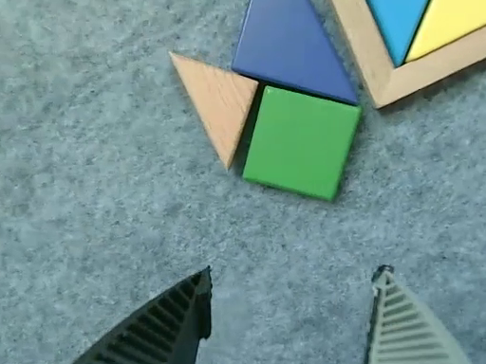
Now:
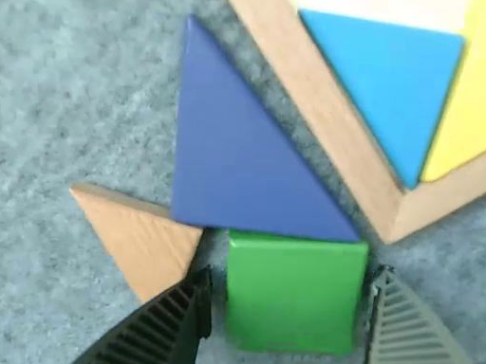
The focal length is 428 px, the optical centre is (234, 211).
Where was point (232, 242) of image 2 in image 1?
[269, 91]
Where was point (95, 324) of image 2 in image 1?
[156, 159]
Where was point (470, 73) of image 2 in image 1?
out of view
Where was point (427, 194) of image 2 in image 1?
[411, 69]
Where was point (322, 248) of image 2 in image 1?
[332, 104]
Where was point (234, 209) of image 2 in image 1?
[275, 66]
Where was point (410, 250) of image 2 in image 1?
[396, 127]
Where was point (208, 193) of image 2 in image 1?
[259, 51]
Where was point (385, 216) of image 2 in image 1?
[379, 83]
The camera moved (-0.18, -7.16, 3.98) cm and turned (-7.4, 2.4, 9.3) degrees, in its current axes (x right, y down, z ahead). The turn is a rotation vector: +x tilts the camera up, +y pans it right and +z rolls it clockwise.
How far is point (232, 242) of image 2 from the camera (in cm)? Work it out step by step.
Match in image 1: (269, 91)
Lens distortion: small
Corrected for the turn = (269, 91) rotated by (7.4, -2.4, -9.3) degrees = (227, 26)
Shift in y = 26 − 242 = -216 px
Pixels from centre = 26 − 211 = -185 px
Depth = (focal length × move down − pixels from centre × move ahead) / shift = (428 × (-7.16) − (-185) × 3.98) / (-216) = (-3064.48 − (-736.3)) / (-216) = -2328.18 / (-216) = 10.8 cm
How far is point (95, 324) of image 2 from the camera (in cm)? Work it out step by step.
Match in image 1: (156, 159)
Lens distortion: small
Corrected for the turn = (156, 159) rotated by (7.4, -2.4, -9.3) degrees = (123, 117)
Shift in y = 117 − 324 = -207 px
Pixels from centre = 117 − 211 = -94 px
Depth = (focal length × move down − pixels from centre × move ahead) / shift = (428 × (-7.16) − (-94) × 3.98) / (-207) = (-3064.48 − (-374.12)) / (-207) = -2690.36 / (-207) = 13.0 cm
